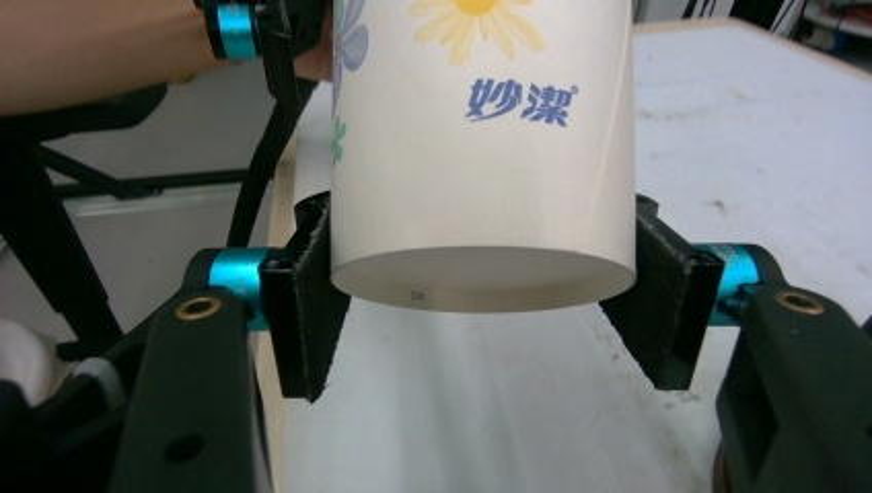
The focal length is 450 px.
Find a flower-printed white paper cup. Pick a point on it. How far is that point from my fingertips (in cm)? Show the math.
Where the fingertips would meet: pixel (470, 280), depth ~ 11.2 cm
Flower-printed white paper cup: pixel (482, 208), depth ~ 7.0 cm
Ahead = object depth - fingertip depth = 7.0 - 11.2 = -4.2 cm
Right of the fingertips ~ -0.2 cm
Down from the fingertips ~ -1.4 cm
Distance = sqrt(ahead**2 + right**2 + down**2) = sqrt((-4.2)**2 + (-0.2)**2 + (-1.4)**2) = 4.4 cm
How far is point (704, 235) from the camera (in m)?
0.249
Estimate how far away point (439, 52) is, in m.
0.072
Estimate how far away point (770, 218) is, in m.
0.257
